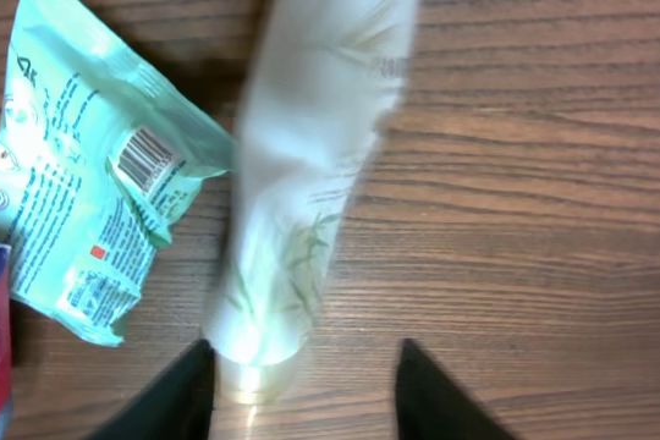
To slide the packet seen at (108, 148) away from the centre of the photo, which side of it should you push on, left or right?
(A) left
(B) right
B
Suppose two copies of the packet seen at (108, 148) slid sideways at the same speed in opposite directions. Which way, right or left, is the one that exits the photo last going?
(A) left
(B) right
B
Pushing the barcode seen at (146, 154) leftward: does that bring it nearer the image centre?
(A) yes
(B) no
B
